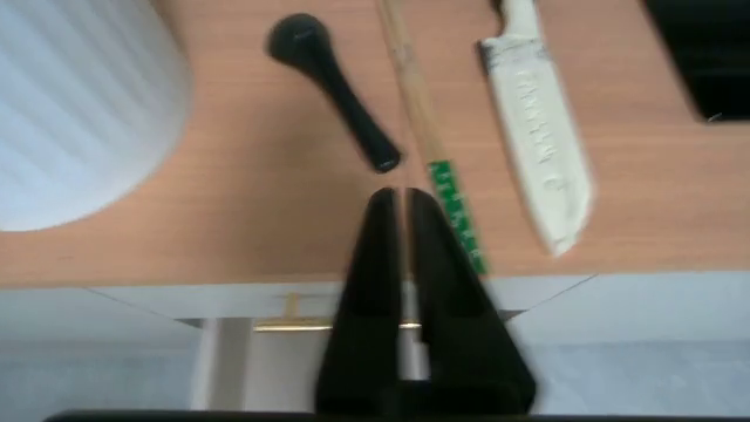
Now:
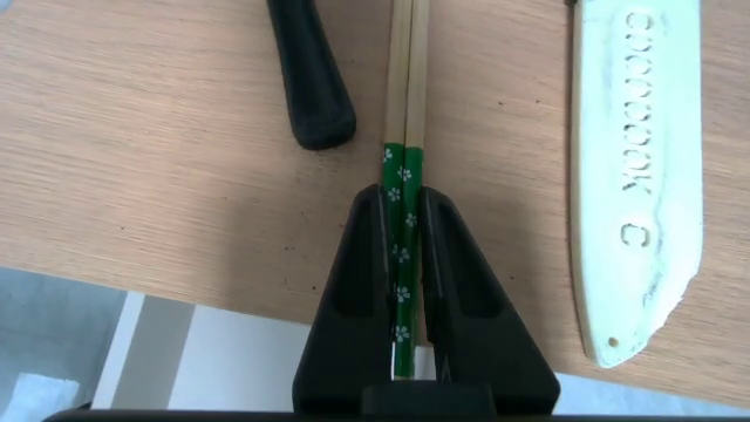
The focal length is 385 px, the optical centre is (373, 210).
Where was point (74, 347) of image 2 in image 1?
out of view
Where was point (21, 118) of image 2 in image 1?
[195, 204]
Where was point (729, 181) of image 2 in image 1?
[615, 152]
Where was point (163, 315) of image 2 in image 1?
[233, 390]
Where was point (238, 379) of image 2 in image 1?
out of view
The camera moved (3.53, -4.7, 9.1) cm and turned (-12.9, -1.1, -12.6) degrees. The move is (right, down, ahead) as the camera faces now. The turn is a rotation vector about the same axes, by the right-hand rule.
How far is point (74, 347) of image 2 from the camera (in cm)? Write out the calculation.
Same point in image 1: out of view, so can't triangulate
Depth by eye ≈ 87.8 cm
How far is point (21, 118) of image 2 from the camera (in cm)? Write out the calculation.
Same point in image 1: (195, 204)
Lens distortion: small
Without the rotation = (195, 204) rotated by (12.9, 1.1, 12.6) degrees = (212, 77)
Shift in x = 212 - 21 = 191 px
Pixels from centre = 212 - 373 = -161 px
Depth = (focal length * move right - pixels from centre * move ahead) / shift = (385 * 3.53 - (-161) * 9.1) / 191 = (1359.05 - (-1465.1)) / 191 = 2824.15 / 191 = 14.8 cm
